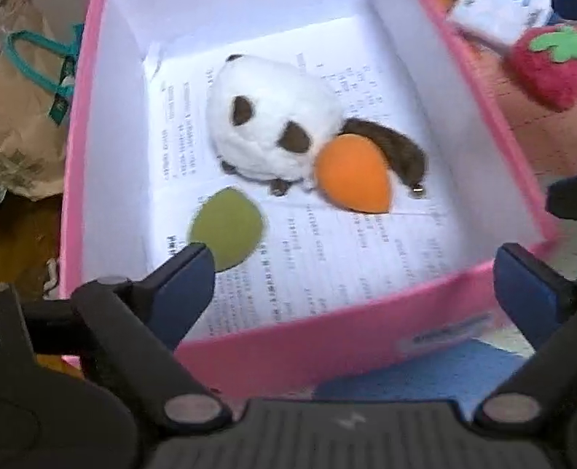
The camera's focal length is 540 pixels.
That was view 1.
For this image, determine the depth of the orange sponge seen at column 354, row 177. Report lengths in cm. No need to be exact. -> 31 cm
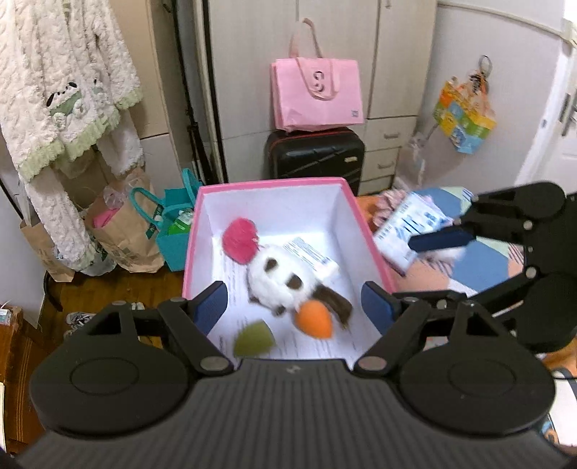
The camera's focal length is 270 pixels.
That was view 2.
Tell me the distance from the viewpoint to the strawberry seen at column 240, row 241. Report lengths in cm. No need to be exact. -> 38 cm
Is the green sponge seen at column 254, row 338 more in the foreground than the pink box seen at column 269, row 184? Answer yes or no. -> yes
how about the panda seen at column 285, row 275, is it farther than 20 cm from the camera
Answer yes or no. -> yes
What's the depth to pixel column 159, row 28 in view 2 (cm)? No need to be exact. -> 73 cm
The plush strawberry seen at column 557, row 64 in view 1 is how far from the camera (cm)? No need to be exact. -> 31 cm
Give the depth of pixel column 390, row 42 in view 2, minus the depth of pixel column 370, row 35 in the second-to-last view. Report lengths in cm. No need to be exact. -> 50 cm
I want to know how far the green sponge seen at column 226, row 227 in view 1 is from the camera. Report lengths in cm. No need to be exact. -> 32 cm
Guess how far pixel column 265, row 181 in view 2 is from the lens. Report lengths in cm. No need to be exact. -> 36 cm
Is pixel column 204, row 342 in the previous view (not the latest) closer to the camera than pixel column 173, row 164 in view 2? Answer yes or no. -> yes
